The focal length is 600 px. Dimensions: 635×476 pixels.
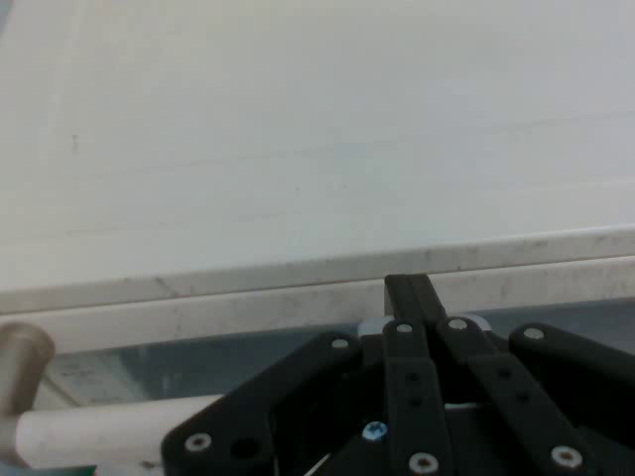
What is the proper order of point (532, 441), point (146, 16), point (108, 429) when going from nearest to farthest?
point (532, 441) < point (108, 429) < point (146, 16)

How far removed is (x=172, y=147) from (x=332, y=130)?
6.7 cm

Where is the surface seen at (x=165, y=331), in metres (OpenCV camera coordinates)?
(-0.061, 0.038, 0.239)

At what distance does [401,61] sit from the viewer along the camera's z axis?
27.0cm

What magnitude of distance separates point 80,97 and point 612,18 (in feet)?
0.80

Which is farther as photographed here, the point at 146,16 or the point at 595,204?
the point at 146,16

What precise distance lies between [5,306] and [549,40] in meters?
0.25

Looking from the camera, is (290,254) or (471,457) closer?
(471,457)

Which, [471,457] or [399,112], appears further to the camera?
[399,112]

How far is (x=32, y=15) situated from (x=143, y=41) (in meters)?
0.07

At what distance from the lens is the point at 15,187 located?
9.63 inches

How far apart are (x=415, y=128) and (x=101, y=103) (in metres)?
0.14

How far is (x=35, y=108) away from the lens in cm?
27.2

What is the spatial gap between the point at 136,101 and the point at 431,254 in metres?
0.15

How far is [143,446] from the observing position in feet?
0.66

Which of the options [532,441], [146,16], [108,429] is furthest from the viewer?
[146,16]

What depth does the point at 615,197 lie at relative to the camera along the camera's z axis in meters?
0.22

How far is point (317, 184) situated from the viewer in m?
0.23

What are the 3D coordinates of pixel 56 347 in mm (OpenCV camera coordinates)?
(-105, 44, 244)

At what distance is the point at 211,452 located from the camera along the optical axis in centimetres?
10.5

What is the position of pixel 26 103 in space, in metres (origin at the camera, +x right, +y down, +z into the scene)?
(-0.132, -0.061, 0.275)

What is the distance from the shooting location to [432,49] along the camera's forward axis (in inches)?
10.74

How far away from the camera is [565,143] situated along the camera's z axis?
0.767ft
